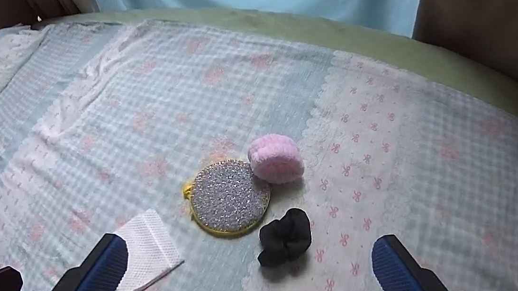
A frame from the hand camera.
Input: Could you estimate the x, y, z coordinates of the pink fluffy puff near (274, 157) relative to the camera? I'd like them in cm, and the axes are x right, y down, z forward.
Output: [3.4, 0.4, 35.8]
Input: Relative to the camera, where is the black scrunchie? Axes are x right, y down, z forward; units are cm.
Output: [4.3, 9.6, 32.3]
